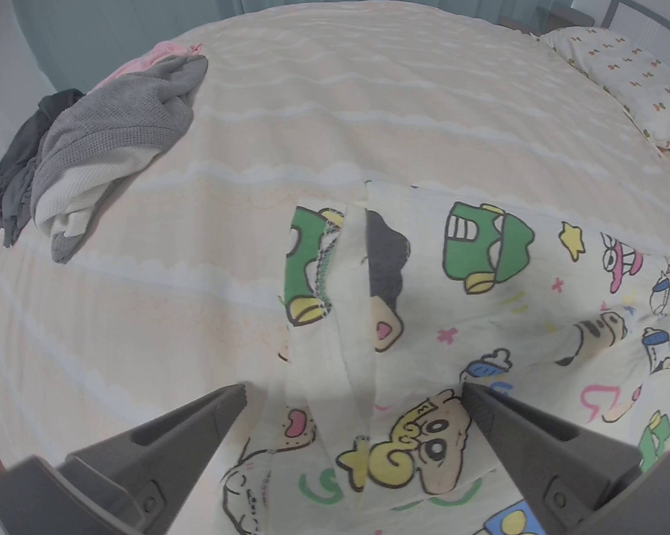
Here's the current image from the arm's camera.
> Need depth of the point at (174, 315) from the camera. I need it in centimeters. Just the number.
10.7
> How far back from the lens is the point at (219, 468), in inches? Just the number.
2.9
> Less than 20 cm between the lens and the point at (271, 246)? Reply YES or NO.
YES
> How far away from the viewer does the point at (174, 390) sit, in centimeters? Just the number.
9.1
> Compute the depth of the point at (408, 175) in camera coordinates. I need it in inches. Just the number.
5.2
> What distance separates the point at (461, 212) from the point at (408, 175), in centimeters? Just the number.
5.2
